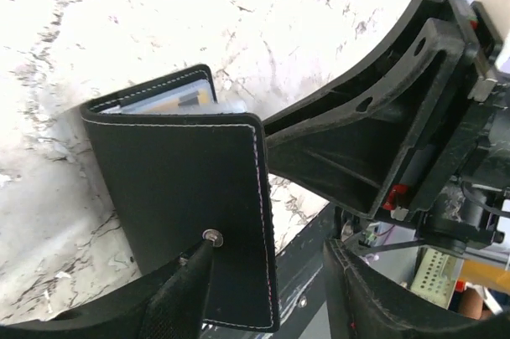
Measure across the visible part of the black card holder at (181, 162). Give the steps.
Physical span: about 12.2 cm
Edge pixels: (156, 80), (249, 330)
Span in the image = sqrt((249 - 156)^2 + (330 - 80)^2) = 267 px
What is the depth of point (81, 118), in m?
0.150
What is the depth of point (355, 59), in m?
0.352
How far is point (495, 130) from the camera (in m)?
0.163
